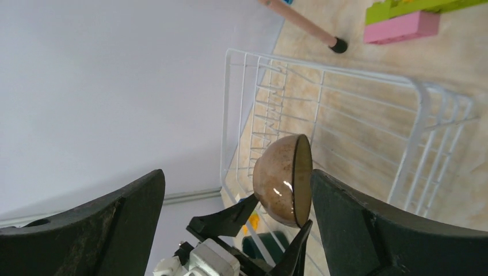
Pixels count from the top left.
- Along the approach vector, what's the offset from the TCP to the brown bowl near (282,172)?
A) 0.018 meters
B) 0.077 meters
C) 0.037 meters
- B)
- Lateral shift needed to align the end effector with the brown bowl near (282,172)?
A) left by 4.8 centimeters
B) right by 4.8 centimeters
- B)
